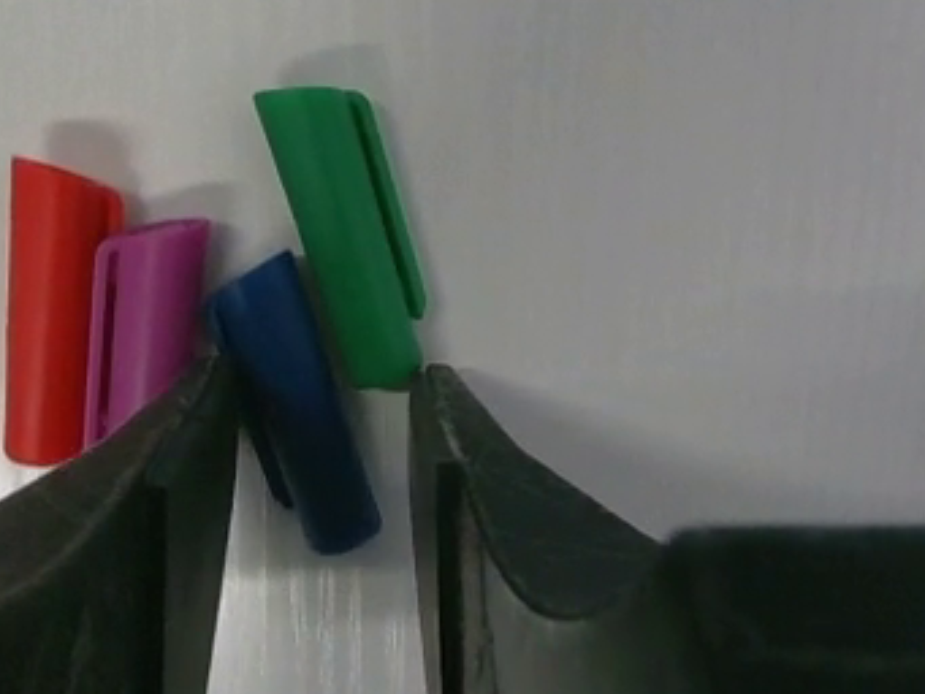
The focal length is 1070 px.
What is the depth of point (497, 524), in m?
0.087
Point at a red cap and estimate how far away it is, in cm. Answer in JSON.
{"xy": [61, 210], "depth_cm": 13.9}
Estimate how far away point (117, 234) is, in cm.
14.4
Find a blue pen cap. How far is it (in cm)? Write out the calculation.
Pixel: (261, 315)
Opposite edges: (247, 275), (339, 551)
Size in the image = √((339 - 247)² + (551 - 275)²) = 291 px
Physical size ≈ 4.0 cm
Depth = focal length · physical size / size in the image = 1070 · 4.0 / 291 = 14.7 cm
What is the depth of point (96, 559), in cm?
8.1
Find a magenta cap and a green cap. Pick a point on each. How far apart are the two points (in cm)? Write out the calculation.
Magenta cap: at (145, 310), depth ≈ 14.1 cm
Green cap: at (321, 128), depth ≈ 13.9 cm
Difference in the image plane ≈ 3.3 cm
Depth difference = 14.1 - 13.9 = 0.2 cm
Straight-line distance = √(difference in the image plane² + depth difference²) = √(3.3² + 0.2²) = 3.3 cm
